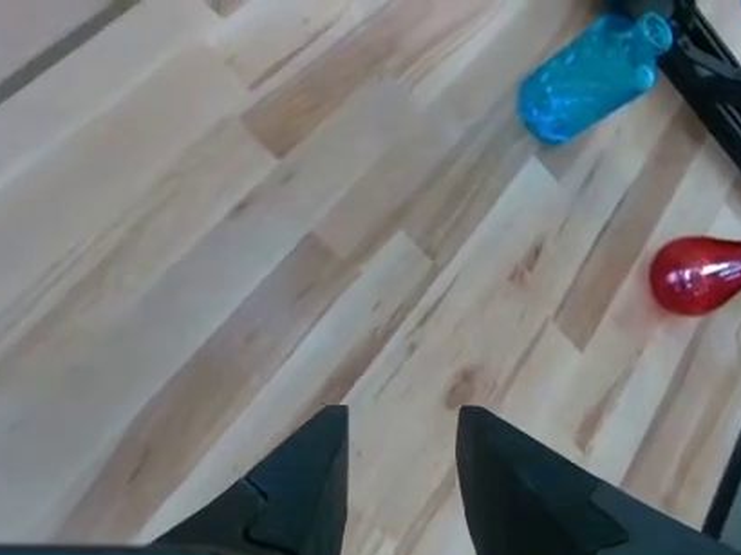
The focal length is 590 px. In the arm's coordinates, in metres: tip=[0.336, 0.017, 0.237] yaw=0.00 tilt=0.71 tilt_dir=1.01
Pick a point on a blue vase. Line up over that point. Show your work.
Blue vase: at (600, 71)
Going straight down, the gripper lands at: (194, 457)
Error right in the picture: about 0.254 m
Error up in the picture: about 0.270 m
Picture right, in the arm's axes = (cos(yaw), sin(yaw)) = (cos(0.00), sin(0.00)) = (1.000, 0.000)
Picture up, in the arm's axes = (-sin(yaw), cos(yaw)) = (0.000, 1.000)
Move = error right * picture right + error up * picture up = 0.254 * (1.000, 0.000) + 0.270 * (0.000, 1.000) = (0.254, 0.270) m
New position = tip + move = (0.336, 0.017) + (0.254, 0.270) = (0.590, 0.287) m
Distance to move = sqrt(0.254^2 + 0.270^2) = 0.371 m
Lined up before the move (within 0.02 m)? 0.371 >= 0.02, so no
